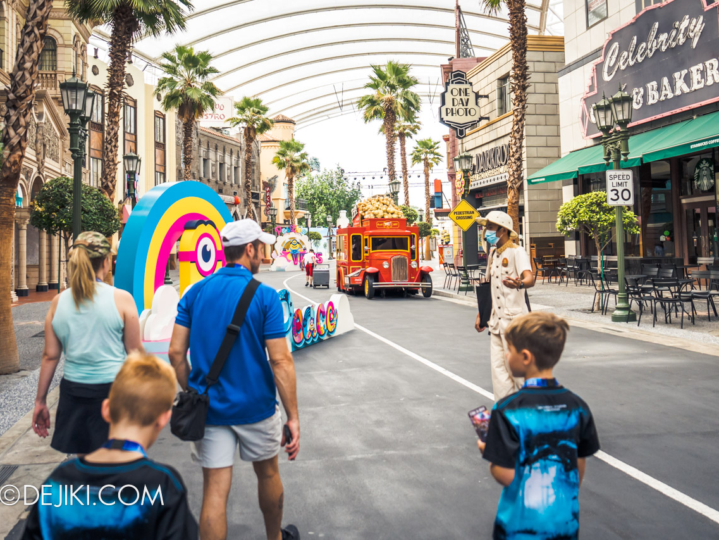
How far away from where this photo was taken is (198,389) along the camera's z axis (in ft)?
10.6

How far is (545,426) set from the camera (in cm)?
231

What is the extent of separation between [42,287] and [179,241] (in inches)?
780

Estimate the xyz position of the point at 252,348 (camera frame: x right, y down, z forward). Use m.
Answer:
(-0.55, 0.40, 3.21)

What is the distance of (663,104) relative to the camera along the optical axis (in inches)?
766

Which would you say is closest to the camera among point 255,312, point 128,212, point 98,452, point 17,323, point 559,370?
point 98,452

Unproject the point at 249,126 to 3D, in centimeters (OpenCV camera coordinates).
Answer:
(-837, -1093, 4754)

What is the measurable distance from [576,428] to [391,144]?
38.1 m

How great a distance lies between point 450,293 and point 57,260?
17.1m

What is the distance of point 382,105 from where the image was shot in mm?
39790

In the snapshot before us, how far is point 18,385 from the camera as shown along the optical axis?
834 centimetres

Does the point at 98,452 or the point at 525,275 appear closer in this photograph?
the point at 98,452

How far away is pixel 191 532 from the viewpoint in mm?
2054

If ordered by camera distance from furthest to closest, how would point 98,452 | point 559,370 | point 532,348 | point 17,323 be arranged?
point 17,323
point 559,370
point 532,348
point 98,452

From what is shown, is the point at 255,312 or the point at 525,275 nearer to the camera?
the point at 255,312

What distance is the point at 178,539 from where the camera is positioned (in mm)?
2010

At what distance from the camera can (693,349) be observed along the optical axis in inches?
394

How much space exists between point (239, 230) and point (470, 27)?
49.9 metres

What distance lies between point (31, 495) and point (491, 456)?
3.71m

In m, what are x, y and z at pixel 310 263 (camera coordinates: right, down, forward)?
(-2.24, -0.32, 28.31)

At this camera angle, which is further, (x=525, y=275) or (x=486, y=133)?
(x=486, y=133)

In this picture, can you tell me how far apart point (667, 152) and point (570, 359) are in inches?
423

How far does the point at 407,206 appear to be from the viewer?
39.3 m
